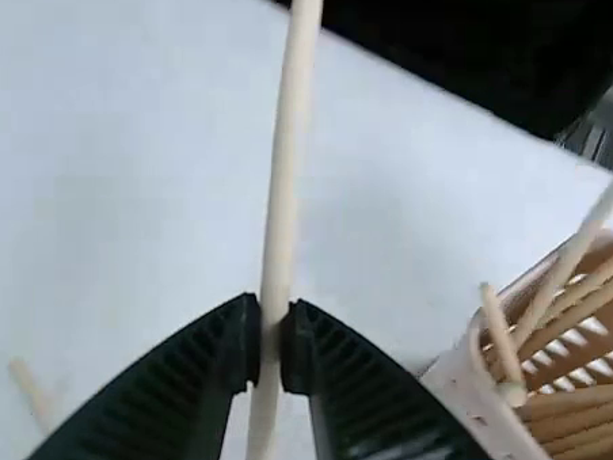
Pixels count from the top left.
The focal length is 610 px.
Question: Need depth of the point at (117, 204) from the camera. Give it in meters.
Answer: 0.384 m

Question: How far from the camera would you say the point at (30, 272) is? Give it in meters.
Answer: 0.360 m

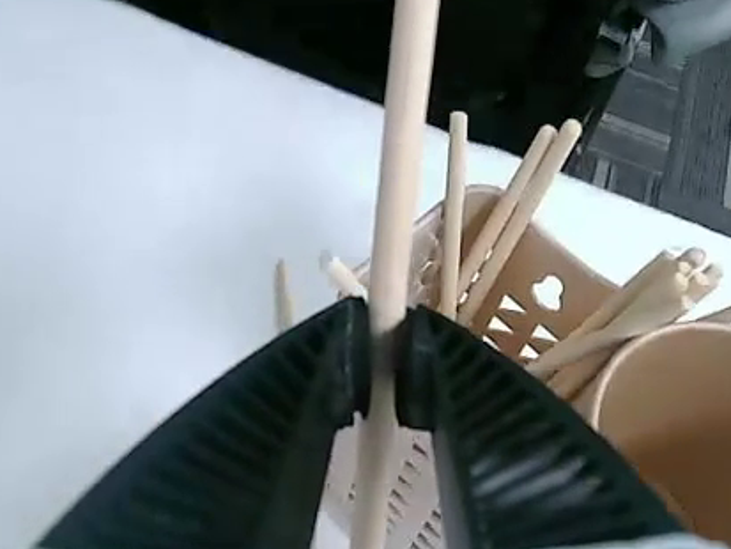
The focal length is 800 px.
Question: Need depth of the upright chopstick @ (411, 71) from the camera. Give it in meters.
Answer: 0.129 m

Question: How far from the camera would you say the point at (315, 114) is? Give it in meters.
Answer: 0.468 m

